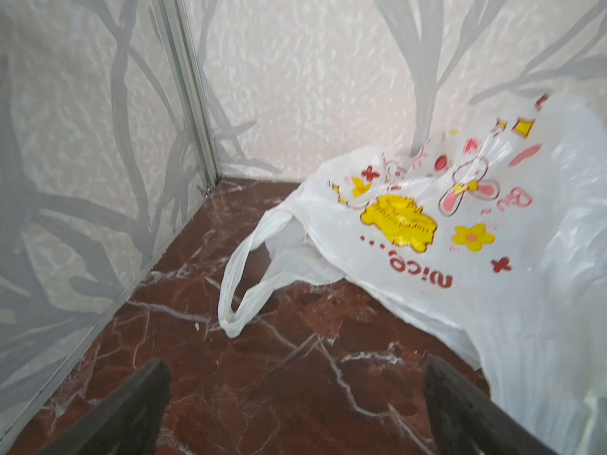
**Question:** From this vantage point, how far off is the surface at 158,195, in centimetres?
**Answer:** Somewhere near 40.9 cm.

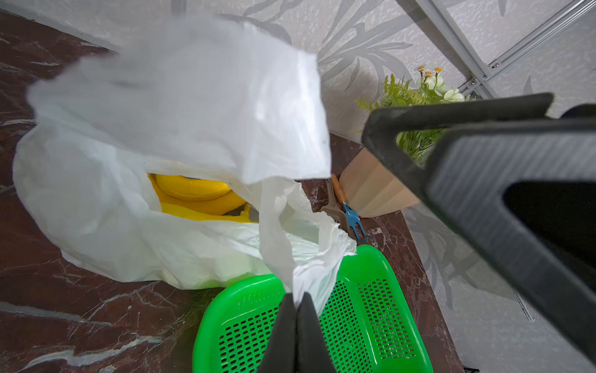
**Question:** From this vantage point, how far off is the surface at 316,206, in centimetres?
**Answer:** Somewhere near 52.9 cm.

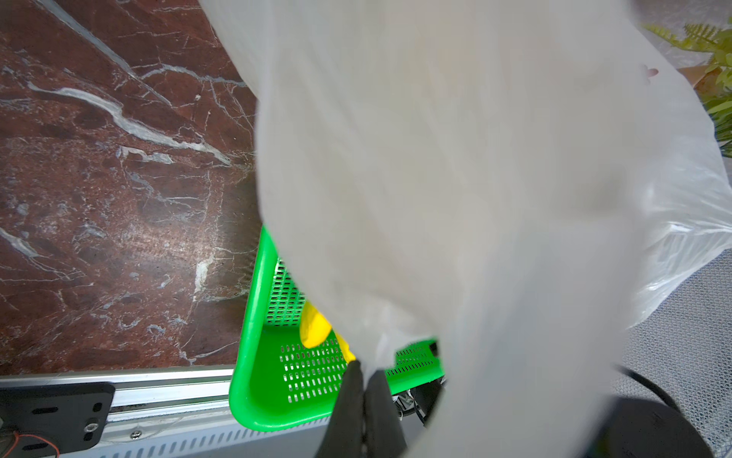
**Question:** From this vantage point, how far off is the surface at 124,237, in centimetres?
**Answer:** Somewhere near 22.8 cm.

